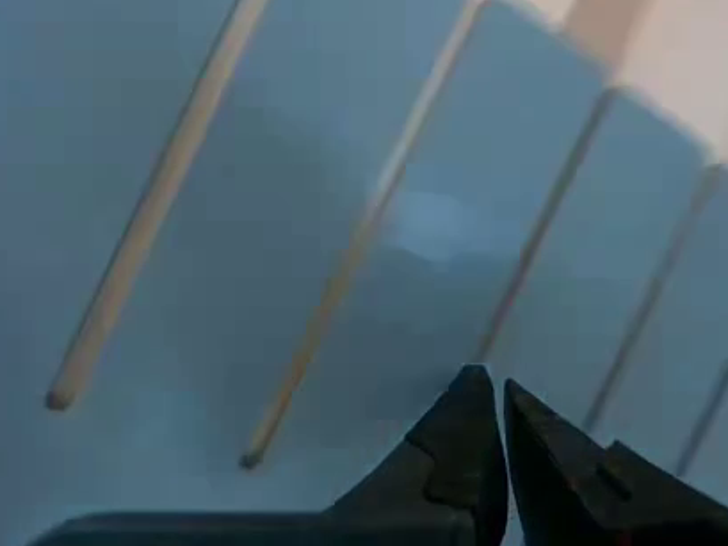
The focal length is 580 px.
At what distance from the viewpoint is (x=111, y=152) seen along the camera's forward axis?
9.7 centimetres

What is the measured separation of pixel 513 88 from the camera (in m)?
0.108

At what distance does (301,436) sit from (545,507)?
54 millimetres

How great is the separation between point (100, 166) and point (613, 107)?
9.5 centimetres

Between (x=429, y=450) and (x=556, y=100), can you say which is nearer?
(x=429, y=450)

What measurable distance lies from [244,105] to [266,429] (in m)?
0.058

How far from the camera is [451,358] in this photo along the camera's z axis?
0.380ft

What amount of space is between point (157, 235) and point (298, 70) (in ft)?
0.119

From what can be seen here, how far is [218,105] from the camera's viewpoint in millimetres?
99

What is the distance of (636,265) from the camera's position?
0.397ft

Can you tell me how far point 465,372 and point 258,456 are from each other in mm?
43

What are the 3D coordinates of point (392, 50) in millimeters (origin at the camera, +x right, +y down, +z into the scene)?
(5, -39, 103)

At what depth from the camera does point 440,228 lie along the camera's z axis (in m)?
0.110

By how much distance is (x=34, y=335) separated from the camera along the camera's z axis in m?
0.100

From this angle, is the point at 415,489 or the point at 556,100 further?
the point at 556,100

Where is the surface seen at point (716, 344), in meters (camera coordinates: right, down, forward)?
(0.086, 0.017, 0.130)

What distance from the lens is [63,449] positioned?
0.104 metres

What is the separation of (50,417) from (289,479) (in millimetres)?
42

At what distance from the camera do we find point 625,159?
0.116 meters

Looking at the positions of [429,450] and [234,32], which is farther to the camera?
[234,32]

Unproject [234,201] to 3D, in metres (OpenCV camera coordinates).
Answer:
(-0.022, -0.012, 0.102)
